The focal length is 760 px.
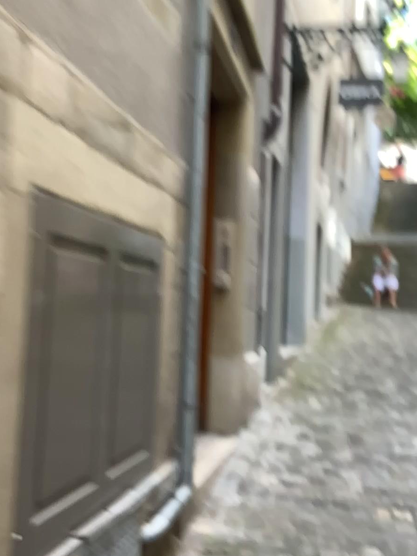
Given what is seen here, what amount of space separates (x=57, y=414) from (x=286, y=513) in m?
1.87

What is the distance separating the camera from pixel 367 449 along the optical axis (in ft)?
14.6

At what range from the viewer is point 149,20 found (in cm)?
269

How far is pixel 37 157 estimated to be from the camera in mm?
1743

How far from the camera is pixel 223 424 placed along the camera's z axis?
15.6 feet

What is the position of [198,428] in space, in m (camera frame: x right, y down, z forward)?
(-0.06, 0.92, 4.64)

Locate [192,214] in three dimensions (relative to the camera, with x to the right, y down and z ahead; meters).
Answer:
(-0.07, -0.28, 3.37)

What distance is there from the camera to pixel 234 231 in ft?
16.0

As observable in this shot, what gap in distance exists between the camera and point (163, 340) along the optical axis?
2.90m

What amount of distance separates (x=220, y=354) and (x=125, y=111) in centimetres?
257

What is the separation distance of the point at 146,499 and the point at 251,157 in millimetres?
2811

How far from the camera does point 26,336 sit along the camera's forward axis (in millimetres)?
1711

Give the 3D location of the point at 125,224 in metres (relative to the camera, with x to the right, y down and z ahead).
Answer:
(-0.26, -0.17, 2.41)

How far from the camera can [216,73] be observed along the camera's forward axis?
4.56 m

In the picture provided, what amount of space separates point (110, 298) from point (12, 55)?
2.92 feet

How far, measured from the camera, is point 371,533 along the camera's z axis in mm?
3275
